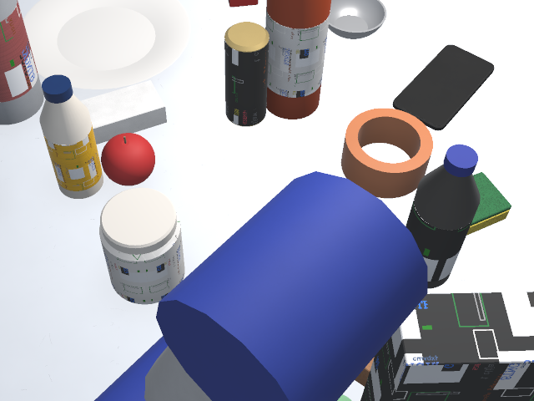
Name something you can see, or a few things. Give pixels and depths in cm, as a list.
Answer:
- bottle [445,211]: 73.2 cm
- box [125,111]: 94.7 cm

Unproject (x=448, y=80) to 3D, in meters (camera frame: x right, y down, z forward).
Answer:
(0.249, -0.164, 1.033)

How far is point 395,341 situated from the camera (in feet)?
1.693

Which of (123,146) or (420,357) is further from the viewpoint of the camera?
(123,146)

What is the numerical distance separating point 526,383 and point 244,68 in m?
0.515

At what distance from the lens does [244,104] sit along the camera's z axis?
94.3 centimetres

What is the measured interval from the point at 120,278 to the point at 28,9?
0.532 metres

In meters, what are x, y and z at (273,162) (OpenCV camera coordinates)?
(0.008, -0.048, 0.943)

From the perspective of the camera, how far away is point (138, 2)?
1.115m

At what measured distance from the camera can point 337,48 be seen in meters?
1.079

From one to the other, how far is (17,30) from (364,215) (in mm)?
641

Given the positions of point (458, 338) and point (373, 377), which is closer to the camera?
point (458, 338)

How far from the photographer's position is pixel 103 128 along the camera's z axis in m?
0.936

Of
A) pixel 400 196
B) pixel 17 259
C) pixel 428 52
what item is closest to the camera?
pixel 17 259

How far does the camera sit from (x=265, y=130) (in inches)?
38.43

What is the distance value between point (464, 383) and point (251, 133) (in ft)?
1.744

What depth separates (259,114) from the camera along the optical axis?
3.172ft

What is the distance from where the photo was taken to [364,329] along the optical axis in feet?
1.226
